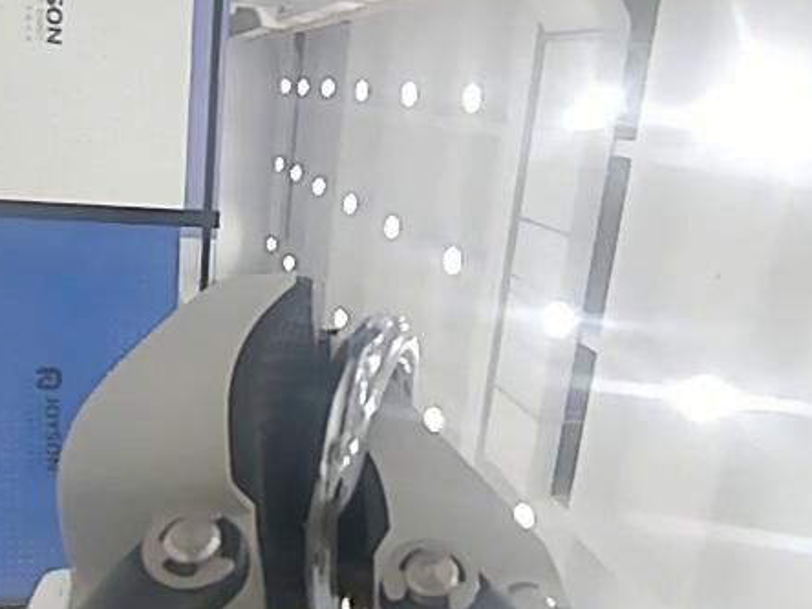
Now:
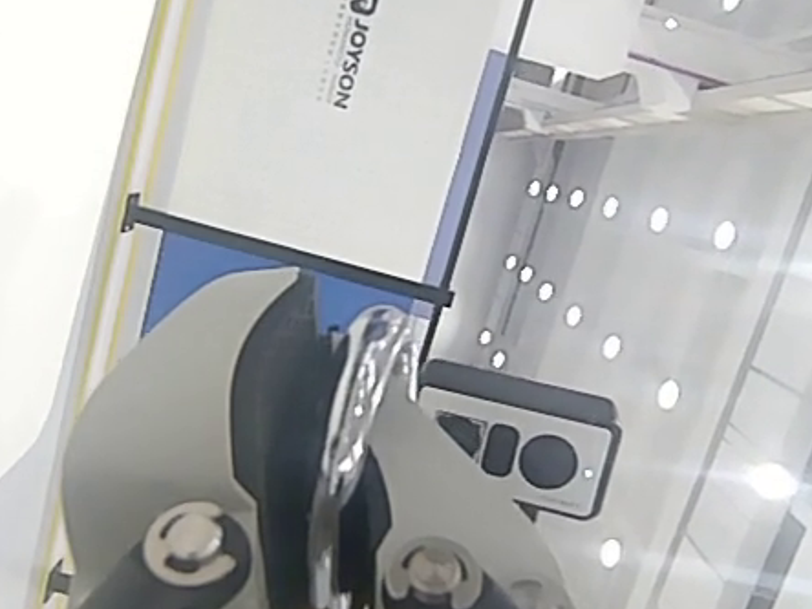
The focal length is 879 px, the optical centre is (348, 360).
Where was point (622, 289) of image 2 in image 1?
[390, 169]
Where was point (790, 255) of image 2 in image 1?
[533, 106]
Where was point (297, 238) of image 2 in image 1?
[44, 190]
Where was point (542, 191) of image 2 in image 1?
[293, 87]
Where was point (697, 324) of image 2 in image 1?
[465, 188]
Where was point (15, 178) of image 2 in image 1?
out of view
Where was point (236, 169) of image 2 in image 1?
out of view
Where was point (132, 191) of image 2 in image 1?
out of view
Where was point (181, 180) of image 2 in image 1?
out of view
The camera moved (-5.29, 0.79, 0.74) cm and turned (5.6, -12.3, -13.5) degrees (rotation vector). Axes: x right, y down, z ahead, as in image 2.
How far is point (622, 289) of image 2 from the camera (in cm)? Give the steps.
In image 1: (390, 169)
Lens distortion: small
Without the rotation = (390, 169) rotated by (-5.6, 12.3, 13.5) degrees = (615, 289)
Shift in x = 615 - 622 = -7 px, too small to triangulate
Estimated depth ≈ 725.5 cm
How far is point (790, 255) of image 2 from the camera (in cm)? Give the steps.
In image 1: (533, 106)
Lens distortion: small
Without the rotation = (533, 106) rotated by (-5.6, 12.3, 13.5) degrees = (784, 256)
Shift in x = 784 - 790 = -6 px, too small to triangulate
Estimated depth ≈ 545.5 cm
